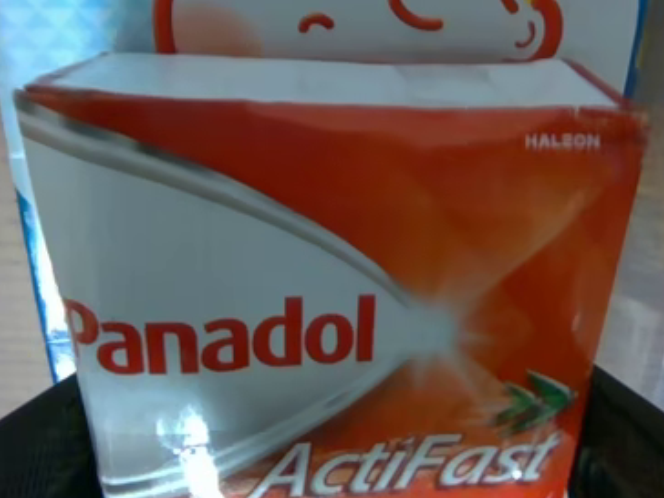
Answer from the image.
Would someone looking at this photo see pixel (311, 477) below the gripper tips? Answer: yes
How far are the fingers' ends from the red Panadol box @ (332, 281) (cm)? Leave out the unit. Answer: 3.6
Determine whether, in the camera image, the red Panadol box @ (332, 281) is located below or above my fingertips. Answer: above
